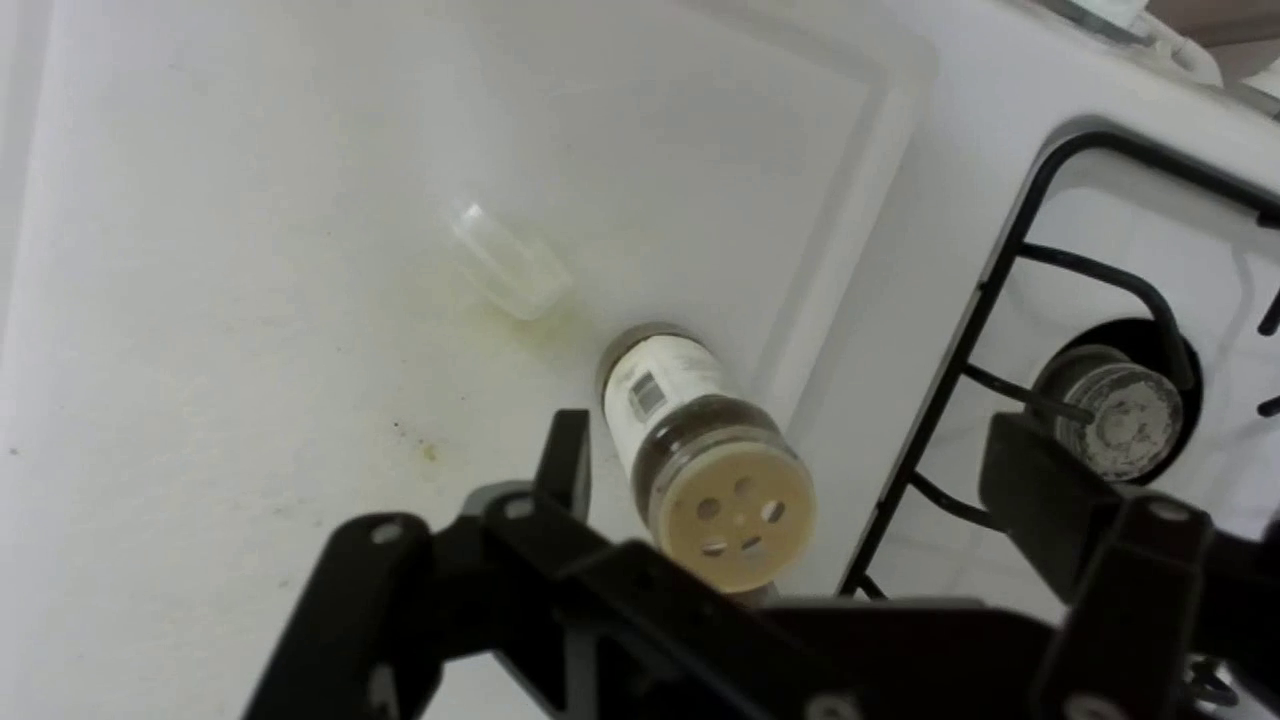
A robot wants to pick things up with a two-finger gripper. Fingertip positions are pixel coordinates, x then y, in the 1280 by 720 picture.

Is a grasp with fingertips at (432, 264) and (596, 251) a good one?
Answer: No

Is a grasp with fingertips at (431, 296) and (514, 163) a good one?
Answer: Yes

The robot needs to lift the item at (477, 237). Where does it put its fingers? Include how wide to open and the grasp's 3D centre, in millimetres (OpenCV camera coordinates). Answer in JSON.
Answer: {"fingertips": [[476, 309], [549, 210]], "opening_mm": 41, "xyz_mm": [-44, -34, 243]}

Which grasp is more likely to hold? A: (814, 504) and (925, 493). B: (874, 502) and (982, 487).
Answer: B

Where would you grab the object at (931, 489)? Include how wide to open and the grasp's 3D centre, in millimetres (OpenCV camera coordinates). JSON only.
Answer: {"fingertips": [[917, 512], [944, 459]], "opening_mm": 29, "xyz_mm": [134, 58, 346]}

